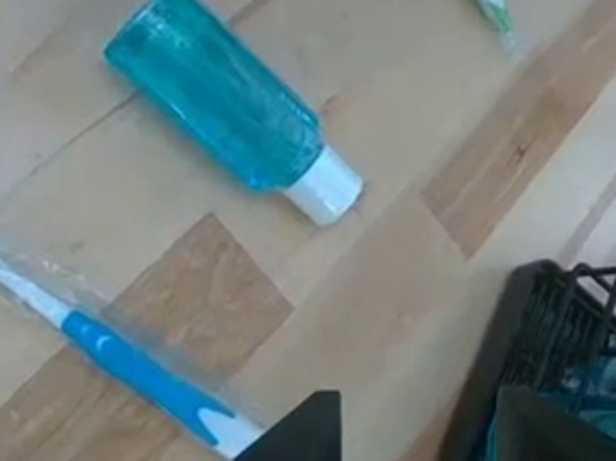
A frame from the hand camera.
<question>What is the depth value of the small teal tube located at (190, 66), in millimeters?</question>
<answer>Depth: 215 mm.</answer>
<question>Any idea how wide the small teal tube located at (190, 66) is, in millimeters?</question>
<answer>About 33 mm across.</answer>
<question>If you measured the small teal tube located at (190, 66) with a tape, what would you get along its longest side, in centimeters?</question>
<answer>8.9 cm, roughly.</answer>
